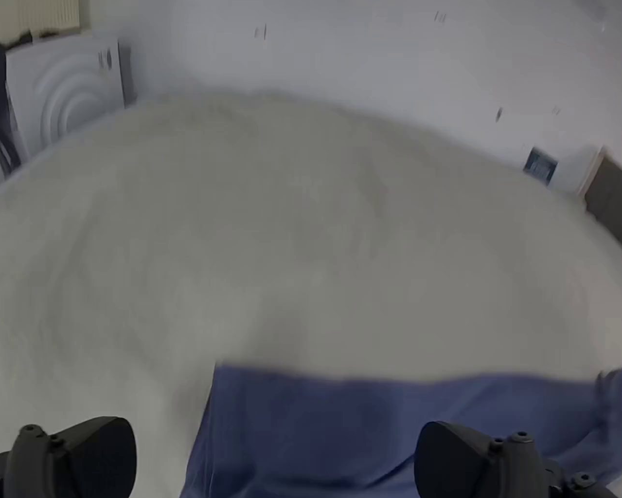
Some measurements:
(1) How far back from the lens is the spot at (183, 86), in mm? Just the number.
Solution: 1036
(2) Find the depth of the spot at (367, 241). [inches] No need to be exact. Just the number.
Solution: 13
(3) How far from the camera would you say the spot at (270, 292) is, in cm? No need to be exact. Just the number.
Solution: 26
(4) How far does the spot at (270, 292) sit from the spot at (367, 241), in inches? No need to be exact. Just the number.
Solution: 6
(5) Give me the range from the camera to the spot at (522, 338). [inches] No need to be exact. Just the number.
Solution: 11
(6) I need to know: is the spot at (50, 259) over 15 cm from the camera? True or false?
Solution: true
